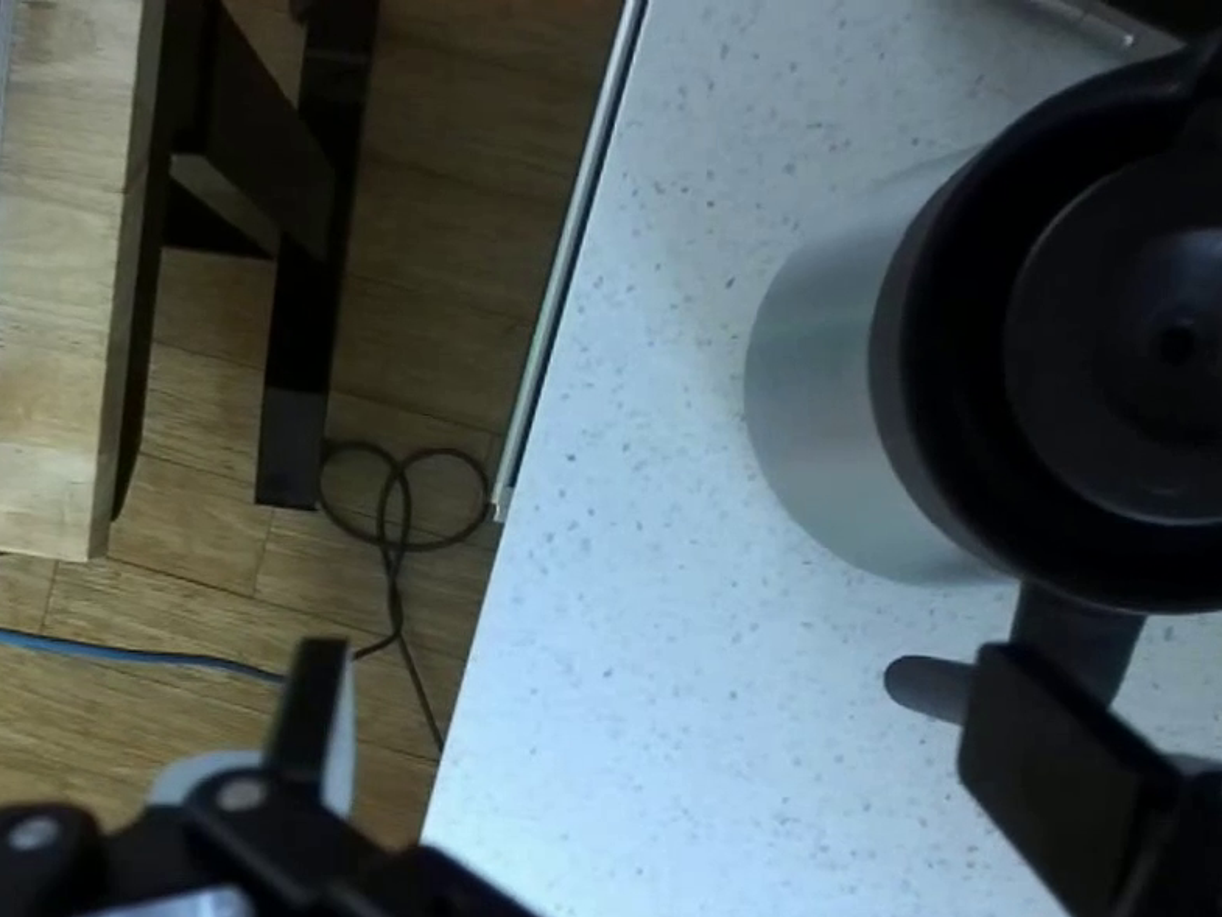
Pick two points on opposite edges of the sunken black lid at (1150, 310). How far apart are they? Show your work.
Actual size: about 12.9 cm
Edges: (1150, 63), (1150, 611)
Apparent size = 611 - 63 = 548 px
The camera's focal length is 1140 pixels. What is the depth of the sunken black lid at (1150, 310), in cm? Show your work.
Depth = focal length * actual size / apparent size = 1140 * 12.9 / 548 = 26.8 cm
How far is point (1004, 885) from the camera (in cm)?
45.9
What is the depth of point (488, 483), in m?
1.38
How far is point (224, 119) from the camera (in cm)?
76.9
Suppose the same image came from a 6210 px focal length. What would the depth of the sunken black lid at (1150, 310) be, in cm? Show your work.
Depth = focal length * actual size / apparent size = 6210 * 12.9 / 548 = 146.2 cm
